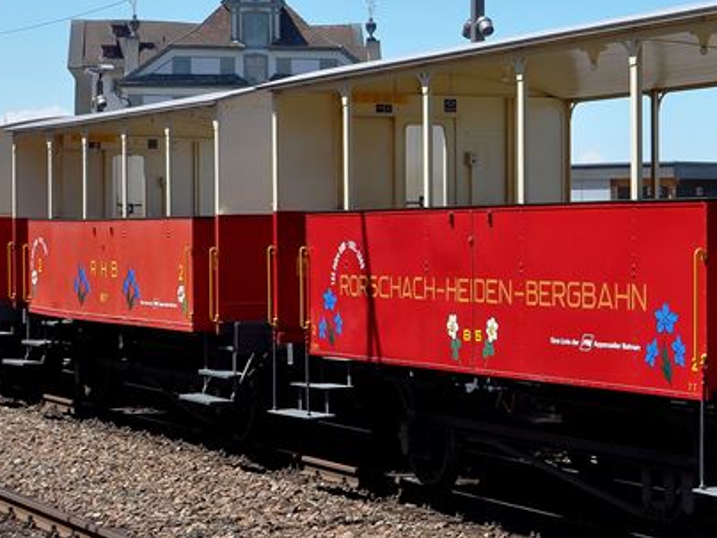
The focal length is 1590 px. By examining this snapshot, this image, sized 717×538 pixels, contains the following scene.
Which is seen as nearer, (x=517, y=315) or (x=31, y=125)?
(x=517, y=315)

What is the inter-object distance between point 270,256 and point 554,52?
189 inches

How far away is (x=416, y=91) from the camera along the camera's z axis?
43.7 ft

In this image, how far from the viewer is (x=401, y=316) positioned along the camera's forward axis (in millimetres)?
12251

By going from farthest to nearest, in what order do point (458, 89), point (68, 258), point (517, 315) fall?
point (68, 258)
point (458, 89)
point (517, 315)

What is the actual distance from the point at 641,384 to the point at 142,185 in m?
10.6

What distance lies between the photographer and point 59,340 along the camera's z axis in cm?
2021

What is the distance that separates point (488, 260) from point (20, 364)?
1088 centimetres

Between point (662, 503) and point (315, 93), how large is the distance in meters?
5.58

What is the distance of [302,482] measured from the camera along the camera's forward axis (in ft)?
45.9

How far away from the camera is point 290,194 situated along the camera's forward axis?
47.8 feet

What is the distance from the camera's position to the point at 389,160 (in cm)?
1442

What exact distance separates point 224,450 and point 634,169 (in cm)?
734

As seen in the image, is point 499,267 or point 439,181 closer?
point 499,267

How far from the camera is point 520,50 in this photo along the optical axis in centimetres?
1037

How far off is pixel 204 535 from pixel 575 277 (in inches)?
141

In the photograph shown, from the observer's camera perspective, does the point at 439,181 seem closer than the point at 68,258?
Yes

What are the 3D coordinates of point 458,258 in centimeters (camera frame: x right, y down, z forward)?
(72, -8, 1139)

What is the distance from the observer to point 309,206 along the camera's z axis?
1458 centimetres

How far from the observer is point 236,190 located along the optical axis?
15327 millimetres

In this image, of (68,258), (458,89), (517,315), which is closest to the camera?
(517,315)

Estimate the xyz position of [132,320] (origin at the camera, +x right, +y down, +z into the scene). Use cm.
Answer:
(-239, 54, 1729)

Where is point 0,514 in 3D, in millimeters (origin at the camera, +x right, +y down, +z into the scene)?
(-2776, 1909, 12859)
